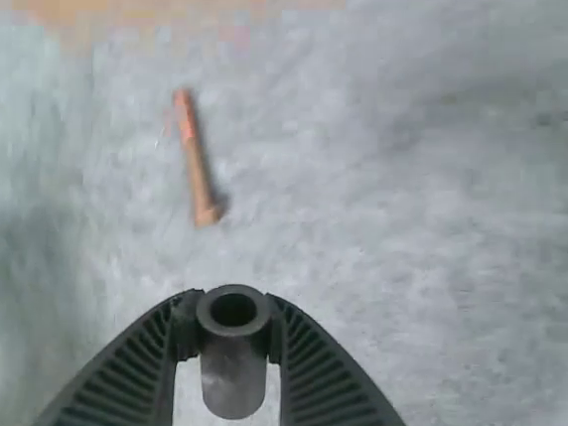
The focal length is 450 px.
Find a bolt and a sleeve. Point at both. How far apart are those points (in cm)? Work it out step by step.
Bolt: pixel (195, 158), depth ≈ 25.6 cm
Sleeve: pixel (232, 356), depth ≈ 11.7 cm
Offset in the image plane ≈ 8.1 cm
Depth offset = 25.6 - 11.7 = 13.9 cm
Total distance = sqrt(offset in the image plane^2 + depth offset^2) = sqrt(8.1^2 + 13.9^2) = 16.1 cm
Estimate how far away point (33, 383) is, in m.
0.290
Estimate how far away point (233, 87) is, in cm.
25.7
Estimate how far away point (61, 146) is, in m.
0.270
